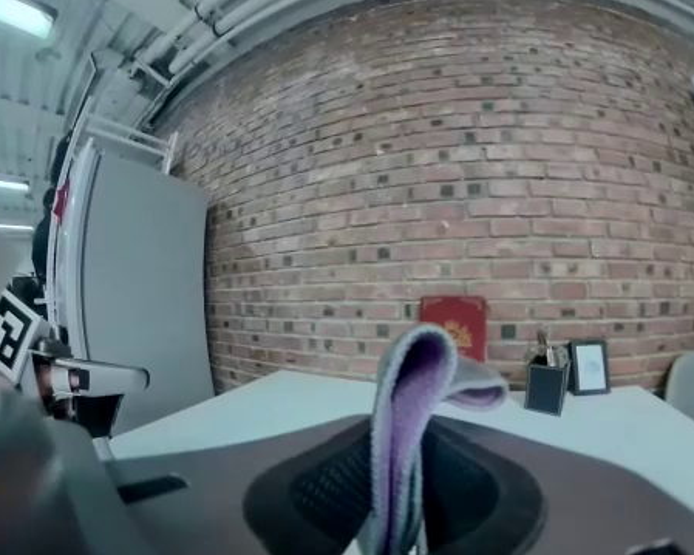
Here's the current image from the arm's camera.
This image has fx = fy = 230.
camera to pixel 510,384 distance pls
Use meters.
Pixel 510,384 lies at roughly 0.513 meters from the camera.
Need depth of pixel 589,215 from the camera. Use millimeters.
The camera is separated from pixel 589,215 by 433 millimeters.
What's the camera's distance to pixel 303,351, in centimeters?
Relative to the camera, pixel 303,351 sits at a depth of 82.4 centimeters.
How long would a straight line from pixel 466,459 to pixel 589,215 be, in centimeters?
Pixel 589,215 lies at a distance from pixel 466,459 of about 78.5 centimeters.
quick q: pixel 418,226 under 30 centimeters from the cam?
No
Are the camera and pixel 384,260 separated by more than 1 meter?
No
